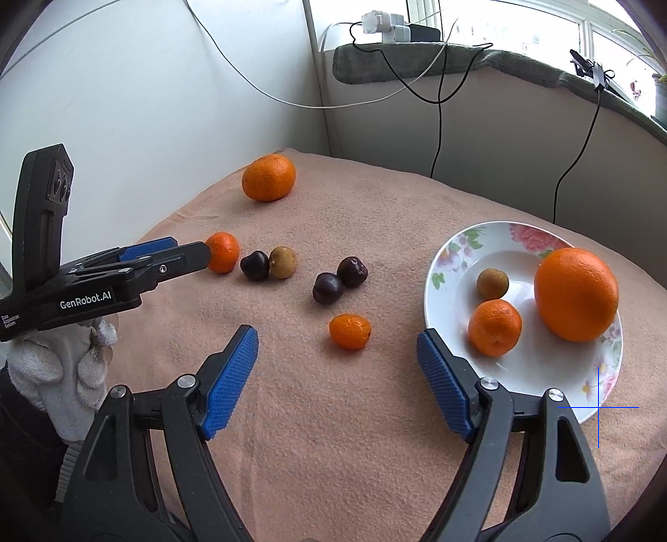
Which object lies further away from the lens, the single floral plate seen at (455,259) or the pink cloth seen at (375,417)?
single floral plate
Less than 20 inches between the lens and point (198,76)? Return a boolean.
True
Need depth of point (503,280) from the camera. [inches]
6.4
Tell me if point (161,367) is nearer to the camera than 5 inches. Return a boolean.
False
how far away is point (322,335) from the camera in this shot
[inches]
7.2
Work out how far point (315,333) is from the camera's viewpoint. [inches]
7.3
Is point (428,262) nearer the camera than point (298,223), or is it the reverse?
point (428,262)
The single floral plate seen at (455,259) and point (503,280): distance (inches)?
1.7
